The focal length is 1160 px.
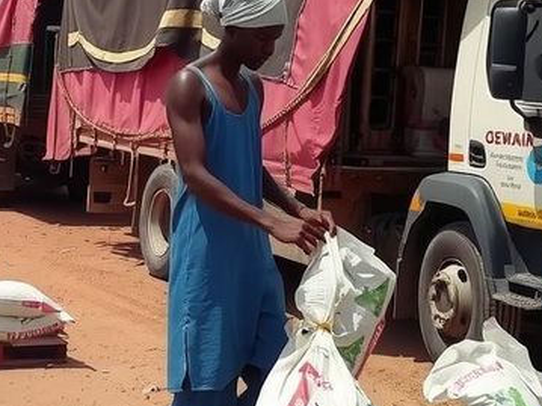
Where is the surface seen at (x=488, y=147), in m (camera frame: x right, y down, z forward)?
(1.28, -0.33, 7.04)

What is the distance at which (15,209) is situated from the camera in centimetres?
1440

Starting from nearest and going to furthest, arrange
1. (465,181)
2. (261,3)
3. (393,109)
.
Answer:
(261,3), (465,181), (393,109)

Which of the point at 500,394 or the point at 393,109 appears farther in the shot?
the point at 393,109

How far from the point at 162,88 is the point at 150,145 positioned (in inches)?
20.6

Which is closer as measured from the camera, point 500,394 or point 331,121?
point 500,394

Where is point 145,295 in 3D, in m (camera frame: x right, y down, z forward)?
(-1.01, 0.74, 9.38)

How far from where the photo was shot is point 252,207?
3.76 meters

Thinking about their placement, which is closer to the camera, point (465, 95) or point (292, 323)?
point (292, 323)

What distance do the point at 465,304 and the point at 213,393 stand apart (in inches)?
131

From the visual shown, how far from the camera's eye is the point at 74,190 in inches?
614

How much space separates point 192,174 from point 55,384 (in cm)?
309

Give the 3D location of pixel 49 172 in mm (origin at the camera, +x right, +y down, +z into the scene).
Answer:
(-2821, -381, 14599)

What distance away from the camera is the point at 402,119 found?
8.39m

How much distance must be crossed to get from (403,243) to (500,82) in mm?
1404

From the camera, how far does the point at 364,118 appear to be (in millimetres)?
8239

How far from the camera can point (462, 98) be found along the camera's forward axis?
7.32 m

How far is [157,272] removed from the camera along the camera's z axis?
10.1m

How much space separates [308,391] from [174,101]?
3.36 feet

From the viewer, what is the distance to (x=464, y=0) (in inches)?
334

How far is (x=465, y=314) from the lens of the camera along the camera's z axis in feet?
22.9

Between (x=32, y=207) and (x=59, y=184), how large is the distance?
21.9 inches

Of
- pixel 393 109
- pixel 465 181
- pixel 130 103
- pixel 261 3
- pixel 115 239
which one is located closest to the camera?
pixel 261 3
